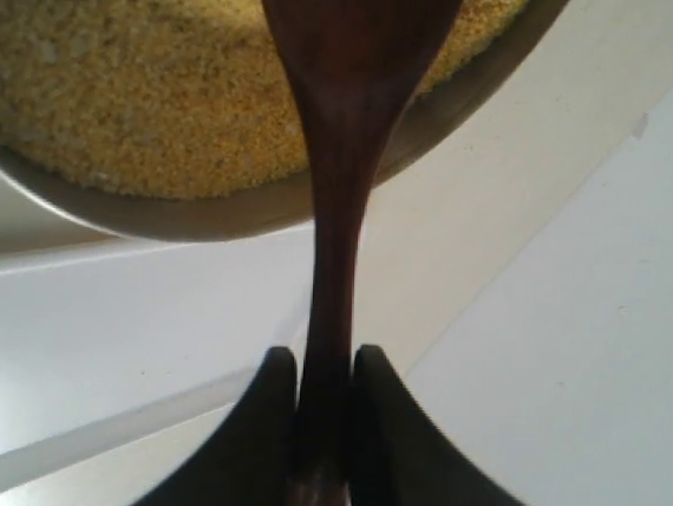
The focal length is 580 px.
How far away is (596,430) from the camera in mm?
565

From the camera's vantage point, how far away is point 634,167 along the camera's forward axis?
0.524 m

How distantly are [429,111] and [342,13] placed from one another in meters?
0.064

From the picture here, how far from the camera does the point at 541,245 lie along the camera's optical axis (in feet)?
1.958

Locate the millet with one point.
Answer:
[106,88]

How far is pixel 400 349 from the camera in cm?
53.7

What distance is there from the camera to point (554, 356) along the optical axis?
597 millimetres

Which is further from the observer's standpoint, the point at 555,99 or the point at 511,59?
the point at 555,99

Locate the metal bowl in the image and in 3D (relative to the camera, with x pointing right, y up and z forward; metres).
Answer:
(189,218), at (-0.034, 0.008, 0.135)

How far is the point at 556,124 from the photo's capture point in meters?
0.360

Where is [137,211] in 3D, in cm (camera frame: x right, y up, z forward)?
(-4.4, 0.9, 12.9)

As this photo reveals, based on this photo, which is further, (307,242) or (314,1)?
(307,242)

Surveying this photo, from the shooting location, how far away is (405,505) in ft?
0.222

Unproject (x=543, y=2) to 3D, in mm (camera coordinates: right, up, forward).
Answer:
(49, 60, 140)

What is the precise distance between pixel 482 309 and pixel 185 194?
0.550 m

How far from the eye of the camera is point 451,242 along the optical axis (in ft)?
1.343

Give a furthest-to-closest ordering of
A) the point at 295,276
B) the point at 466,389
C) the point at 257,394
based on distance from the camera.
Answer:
the point at 466,389 → the point at 295,276 → the point at 257,394

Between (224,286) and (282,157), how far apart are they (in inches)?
5.78

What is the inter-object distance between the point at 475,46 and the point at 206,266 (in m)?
0.156
